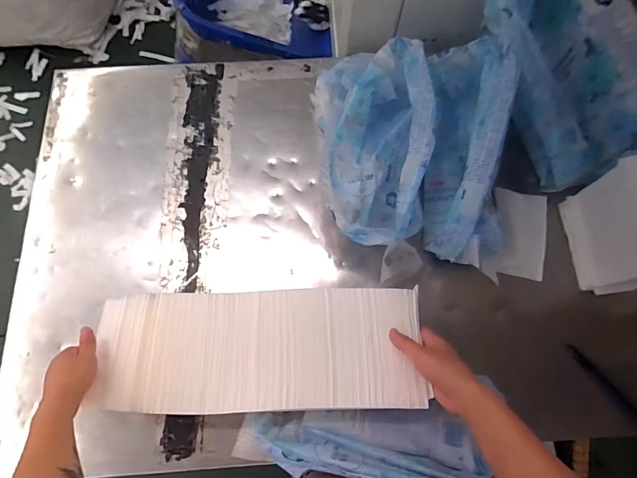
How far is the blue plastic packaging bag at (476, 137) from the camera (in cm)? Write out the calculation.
Endpoints: (482, 36), (475, 266)
Actual size ≈ 34.7 cm
Size in the image = √((482 - 475)² + (266 - 36)²) = 230 px
Focal length ≈ 390 px
Distance = focal length · actual size / size in the image = 390 · 34.7 / 230 = 58.8 cm
